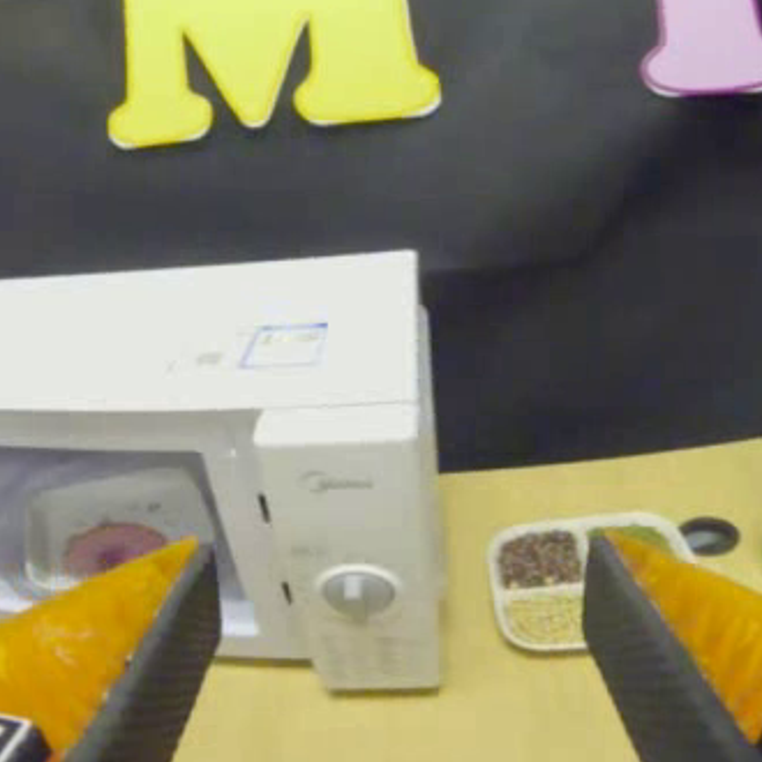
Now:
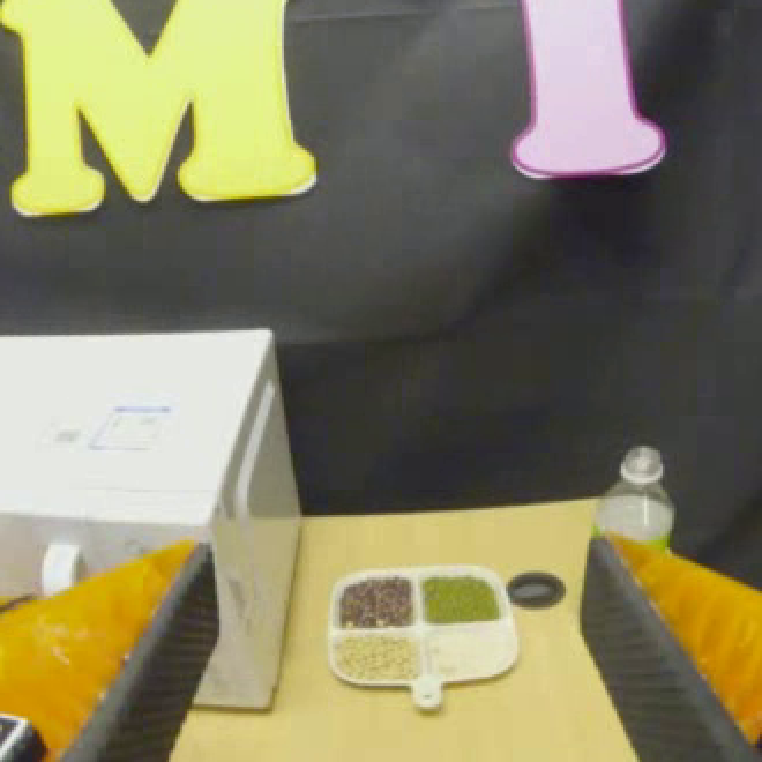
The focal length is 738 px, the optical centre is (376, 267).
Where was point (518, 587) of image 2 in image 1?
[690, 534]
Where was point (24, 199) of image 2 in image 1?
[122, 130]
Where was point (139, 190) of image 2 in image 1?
[251, 115]
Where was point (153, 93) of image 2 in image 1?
[265, 15]
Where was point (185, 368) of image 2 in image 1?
[332, 284]
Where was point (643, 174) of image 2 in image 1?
out of view
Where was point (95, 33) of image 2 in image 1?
out of view
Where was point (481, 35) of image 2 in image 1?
out of view
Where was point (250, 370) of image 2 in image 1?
[405, 288]
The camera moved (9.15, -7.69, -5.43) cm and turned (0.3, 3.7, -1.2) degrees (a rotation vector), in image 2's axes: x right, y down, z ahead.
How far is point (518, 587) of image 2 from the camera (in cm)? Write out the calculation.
Match in image 1: (690, 534)
Lens distortion: too large to triangulate
Estimated depth ~ 61.7 cm
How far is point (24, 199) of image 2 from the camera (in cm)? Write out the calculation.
Match in image 1: (122, 130)
Lens distortion: too large to triangulate
Estimated depth ~ 78.7 cm
